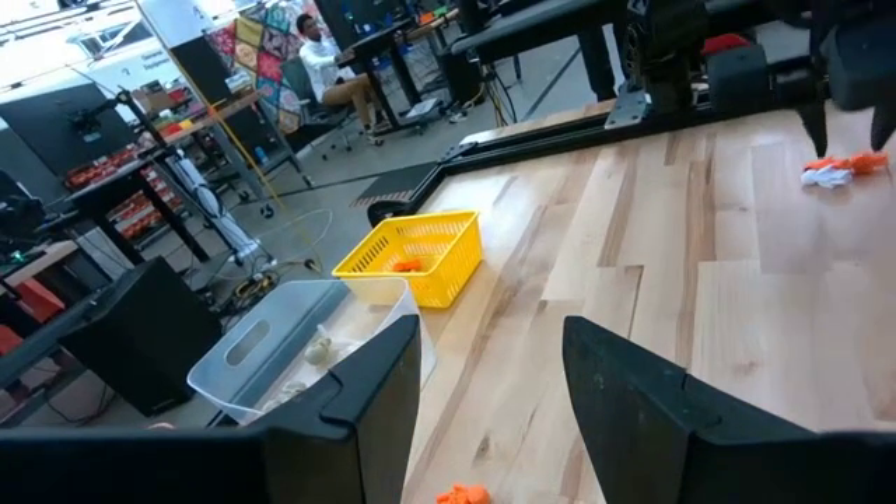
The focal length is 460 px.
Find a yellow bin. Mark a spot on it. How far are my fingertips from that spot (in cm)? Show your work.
Where the fingertips would meet: at (494, 335), depth ≈ 11.0 cm
Yellow bin: at (434, 238), depth ≈ 55.5 cm
Forward = object depth − fingertip depth = 55.5 − 11.0 = 44.5 cm
Right of the fingertips ≈ -3.1 cm
Down from the fingertips ≈ -4.0 cm
Straight-line distance = √(forward² + right² + down²) = √(44.5² + (-3.1)² + (-4.0)²) = 44.8 cm
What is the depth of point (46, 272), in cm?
230.9
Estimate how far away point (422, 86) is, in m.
5.339
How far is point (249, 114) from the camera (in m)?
4.668
